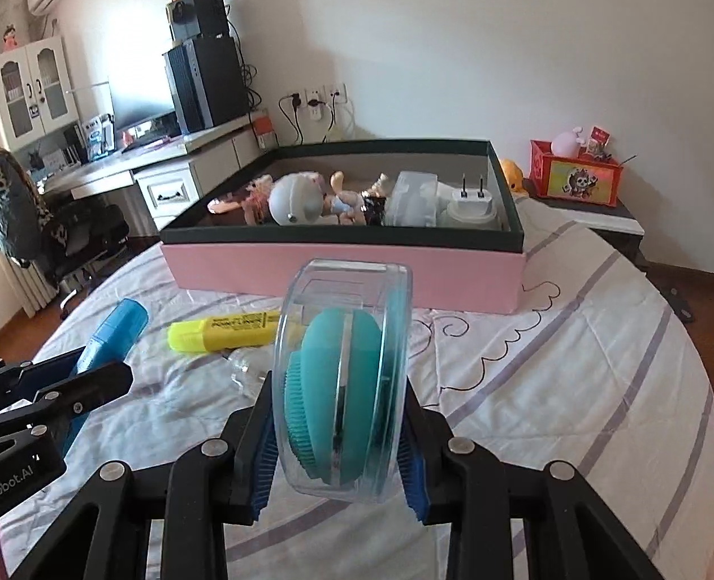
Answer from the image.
The spot at pixel x=511, y=148 vs the spot at pixel x=483, y=60: is the first one nearer the camera?
=> no
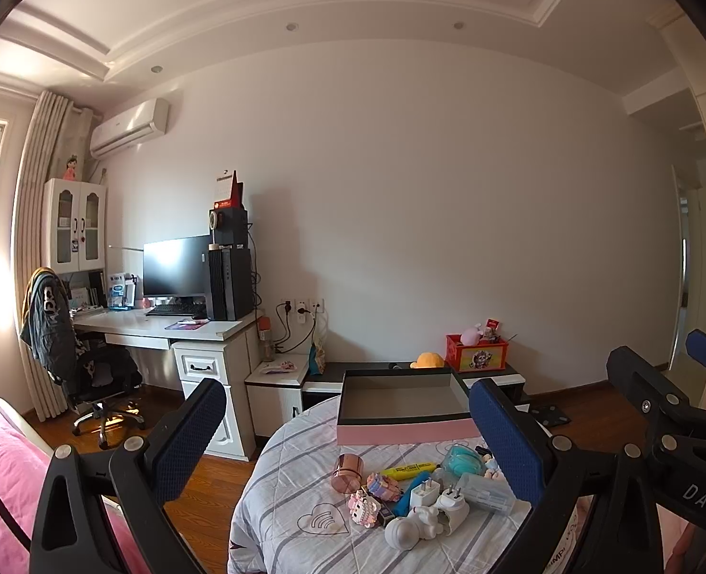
The spot at pixel x=549, y=409 vs the spot at pixel x=568, y=428: is the first one nearer the camera?
=> no
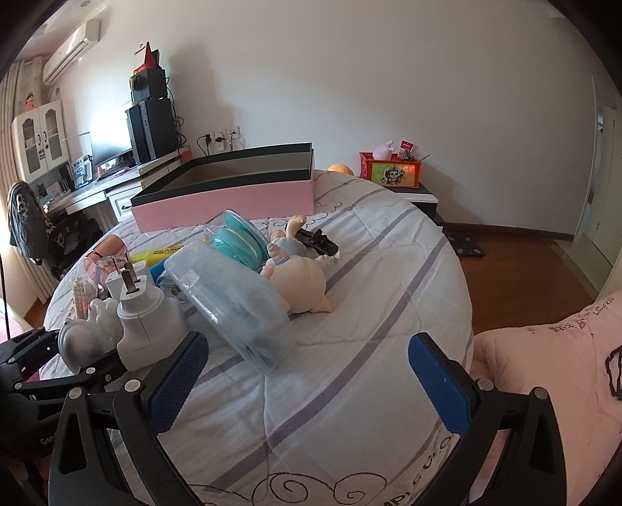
The spot at pixel x=193, y=154 vs the spot at pixel x=266, y=69: is the first one nearer the camera?
=> no
